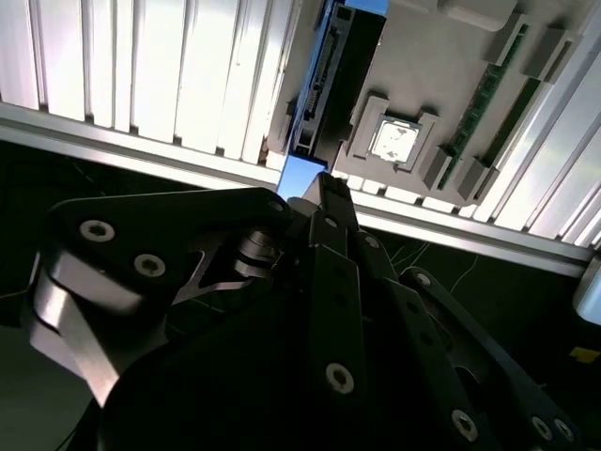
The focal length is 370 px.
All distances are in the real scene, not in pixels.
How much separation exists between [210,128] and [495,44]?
24.2 cm

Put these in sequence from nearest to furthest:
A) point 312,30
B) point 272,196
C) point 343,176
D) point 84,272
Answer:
point 84,272 → point 272,196 → point 312,30 → point 343,176

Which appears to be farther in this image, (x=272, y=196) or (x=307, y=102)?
(x=307, y=102)

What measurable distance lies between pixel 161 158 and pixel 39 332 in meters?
0.30

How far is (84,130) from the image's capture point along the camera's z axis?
1.104ft

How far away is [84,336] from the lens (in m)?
0.07

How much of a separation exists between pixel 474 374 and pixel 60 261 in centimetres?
10.1

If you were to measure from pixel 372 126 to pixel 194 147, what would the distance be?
16.3cm

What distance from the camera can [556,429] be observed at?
82 millimetres

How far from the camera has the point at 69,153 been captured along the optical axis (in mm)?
347

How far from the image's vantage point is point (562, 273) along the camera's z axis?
412 mm

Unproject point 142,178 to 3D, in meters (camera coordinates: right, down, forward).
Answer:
(-0.539, -0.154, 1.271)

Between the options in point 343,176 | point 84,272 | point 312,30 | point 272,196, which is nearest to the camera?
point 84,272

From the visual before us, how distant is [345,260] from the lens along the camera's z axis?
0.10 meters

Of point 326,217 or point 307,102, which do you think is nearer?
point 326,217

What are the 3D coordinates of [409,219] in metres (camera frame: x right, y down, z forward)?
(0.114, -0.004, 0.383)

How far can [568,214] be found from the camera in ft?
1.22

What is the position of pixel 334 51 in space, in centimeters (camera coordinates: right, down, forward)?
(1.5, -7.4, 15.9)

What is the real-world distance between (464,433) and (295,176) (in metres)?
0.14

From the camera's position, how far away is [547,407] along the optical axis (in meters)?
0.09

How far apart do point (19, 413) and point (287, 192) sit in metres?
1.72

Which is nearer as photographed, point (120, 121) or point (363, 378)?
point (363, 378)

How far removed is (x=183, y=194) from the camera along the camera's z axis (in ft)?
0.33
